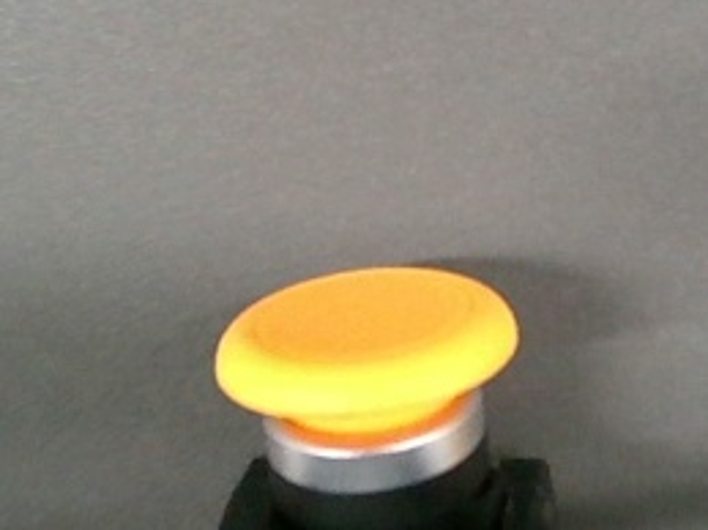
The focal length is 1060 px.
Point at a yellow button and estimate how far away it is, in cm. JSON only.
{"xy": [356, 356], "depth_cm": 13.5}
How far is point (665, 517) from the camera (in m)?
0.17
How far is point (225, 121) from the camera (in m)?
0.17
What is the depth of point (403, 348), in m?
0.14
